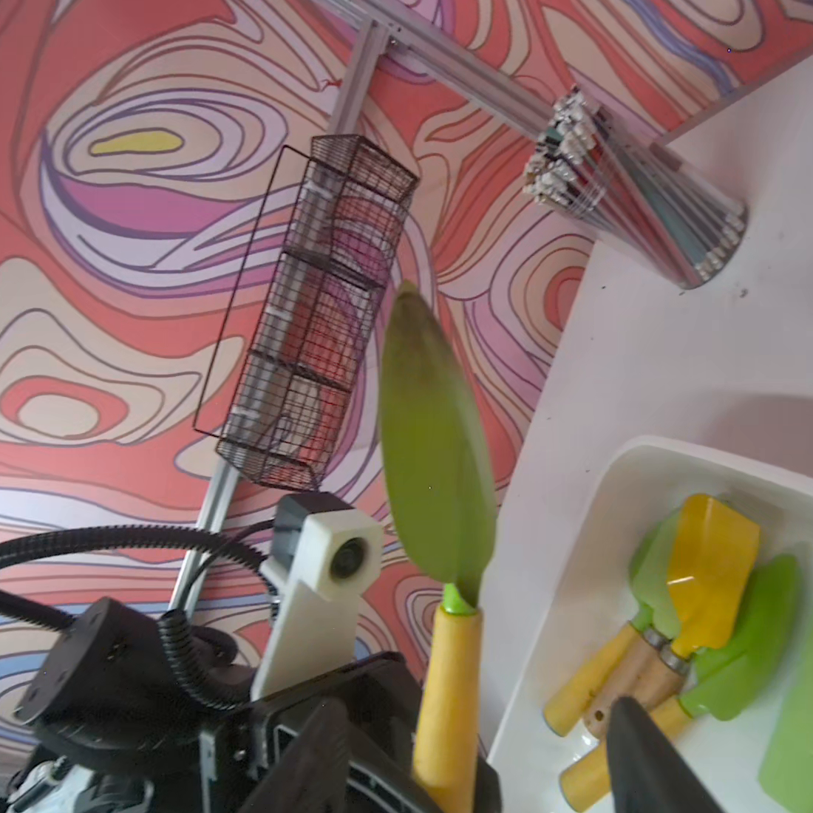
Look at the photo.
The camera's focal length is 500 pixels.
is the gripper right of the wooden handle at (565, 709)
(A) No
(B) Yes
A
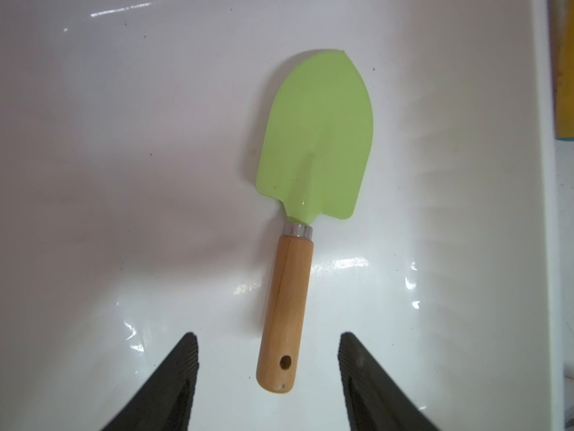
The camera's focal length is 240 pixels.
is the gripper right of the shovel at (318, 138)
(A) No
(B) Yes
A
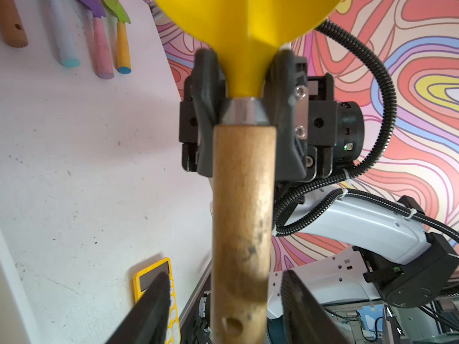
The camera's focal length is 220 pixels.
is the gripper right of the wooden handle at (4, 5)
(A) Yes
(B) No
A
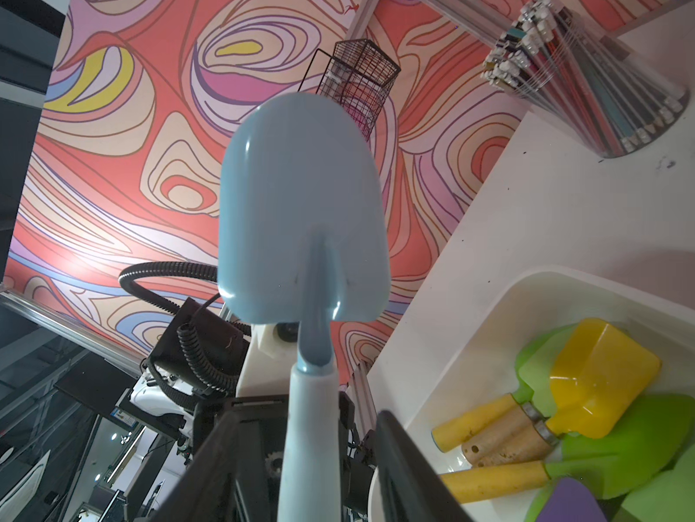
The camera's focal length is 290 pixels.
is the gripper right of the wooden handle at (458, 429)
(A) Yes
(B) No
B
